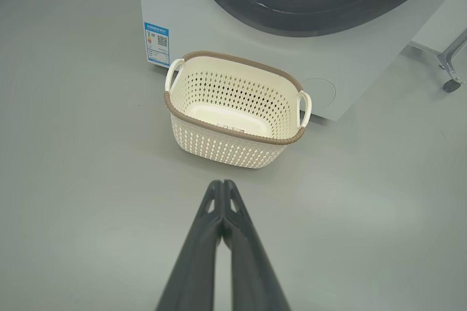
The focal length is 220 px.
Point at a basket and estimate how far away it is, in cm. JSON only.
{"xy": [233, 97], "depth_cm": 57.3}
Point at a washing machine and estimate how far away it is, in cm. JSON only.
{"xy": [331, 41], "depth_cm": 44.5}
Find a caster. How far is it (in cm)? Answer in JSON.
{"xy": [451, 85], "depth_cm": 87.8}
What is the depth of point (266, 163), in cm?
48.3
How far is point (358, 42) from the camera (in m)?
0.433
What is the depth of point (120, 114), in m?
0.540
